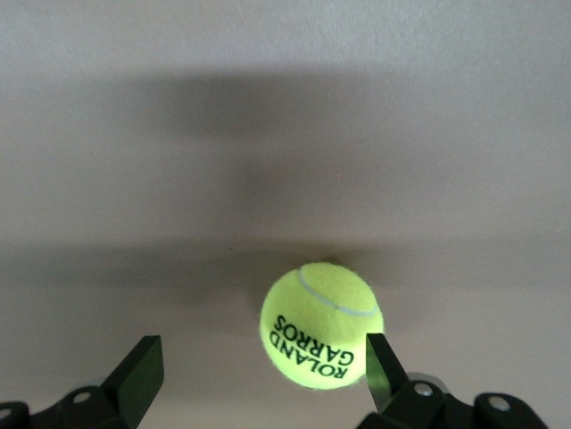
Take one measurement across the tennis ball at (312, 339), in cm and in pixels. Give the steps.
Actual size ≈ 6.6 cm
Endpoints: (294, 381), (345, 268)
Size in pixels = √((345 - 294)² + (381 - 268)²) = 124 px
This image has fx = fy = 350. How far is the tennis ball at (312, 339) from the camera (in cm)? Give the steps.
Distance = focal length × actual size / size in pixels = 350 × 6.6 / 124 = 18.6 cm
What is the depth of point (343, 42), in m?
0.167
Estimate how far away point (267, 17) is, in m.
0.165
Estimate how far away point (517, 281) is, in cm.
21.3
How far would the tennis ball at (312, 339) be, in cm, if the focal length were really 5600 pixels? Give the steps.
Distance = focal length × actual size / size in pixels = 5600 × 6.6 / 124 = 298.1 cm
